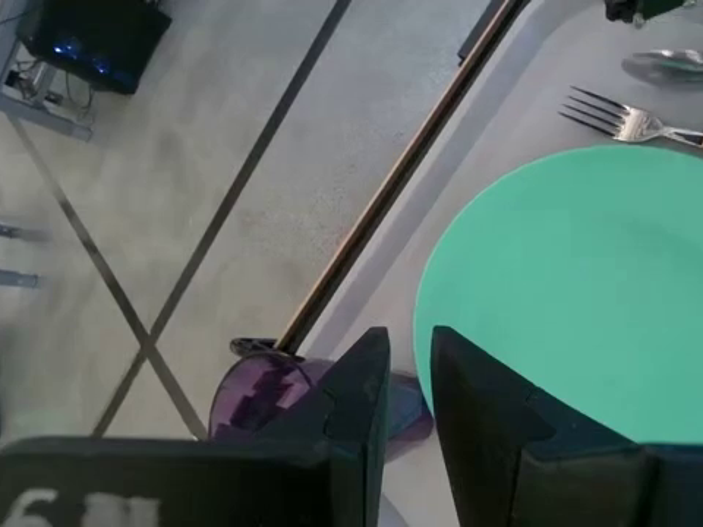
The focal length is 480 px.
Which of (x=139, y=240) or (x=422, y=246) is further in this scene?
(x=139, y=240)

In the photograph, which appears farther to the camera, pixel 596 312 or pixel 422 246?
pixel 422 246

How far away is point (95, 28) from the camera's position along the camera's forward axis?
2.224 m

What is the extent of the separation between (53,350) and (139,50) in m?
1.748

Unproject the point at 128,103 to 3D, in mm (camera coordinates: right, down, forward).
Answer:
(-1219, -874, 2603)

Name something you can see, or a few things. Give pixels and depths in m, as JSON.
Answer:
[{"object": "cup", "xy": [267, 403], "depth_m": 0.290}]

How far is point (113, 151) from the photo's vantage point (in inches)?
103.92

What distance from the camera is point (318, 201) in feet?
5.542

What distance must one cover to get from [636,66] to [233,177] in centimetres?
181.4

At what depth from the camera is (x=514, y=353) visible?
1.143ft

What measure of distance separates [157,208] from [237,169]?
1.914 ft

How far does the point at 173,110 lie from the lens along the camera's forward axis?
2.328 m

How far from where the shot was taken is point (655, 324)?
0.979 feet

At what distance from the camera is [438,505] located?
1.201 feet

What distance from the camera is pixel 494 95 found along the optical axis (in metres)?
0.379

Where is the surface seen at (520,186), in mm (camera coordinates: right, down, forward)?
(124, -56, 346)

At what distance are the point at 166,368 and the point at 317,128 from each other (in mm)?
1228
